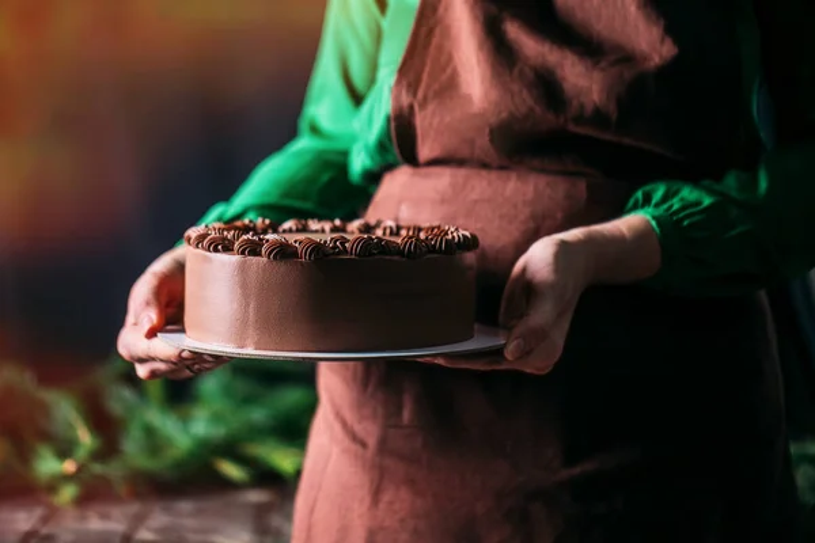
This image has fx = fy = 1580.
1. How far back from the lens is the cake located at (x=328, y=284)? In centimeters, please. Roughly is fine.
Its depth is about 116 cm.
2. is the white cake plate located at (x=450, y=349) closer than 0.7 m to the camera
No.
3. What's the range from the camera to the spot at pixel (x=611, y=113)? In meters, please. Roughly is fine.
Looks like 1.26 m.
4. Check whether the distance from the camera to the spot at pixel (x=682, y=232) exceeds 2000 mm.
No.
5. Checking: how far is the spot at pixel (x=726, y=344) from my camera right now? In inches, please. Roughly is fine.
That's 51 in.
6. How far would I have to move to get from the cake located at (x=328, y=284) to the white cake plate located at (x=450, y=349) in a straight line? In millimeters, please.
The distance is about 103 mm.
